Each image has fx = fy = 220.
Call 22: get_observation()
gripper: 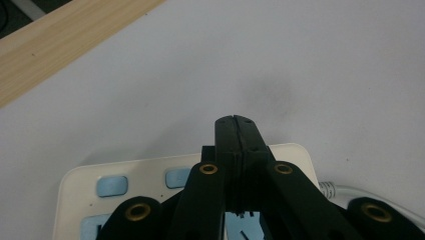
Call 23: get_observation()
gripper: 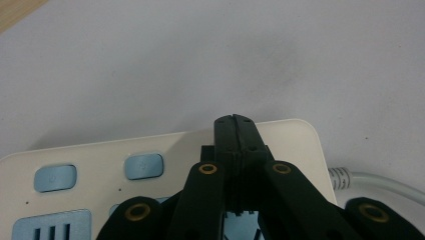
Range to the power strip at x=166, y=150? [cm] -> 10.9 centimetres.
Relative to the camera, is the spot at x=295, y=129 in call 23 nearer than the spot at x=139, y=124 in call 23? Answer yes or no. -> Yes.
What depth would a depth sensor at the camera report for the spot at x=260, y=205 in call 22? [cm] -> 8.0 centimetres.
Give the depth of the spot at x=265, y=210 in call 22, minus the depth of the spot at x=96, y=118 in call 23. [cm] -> -6.9 centimetres.
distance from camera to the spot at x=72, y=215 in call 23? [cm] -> 9.9 centimetres.
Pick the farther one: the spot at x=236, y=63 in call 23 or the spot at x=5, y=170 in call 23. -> The spot at x=236, y=63 in call 23.
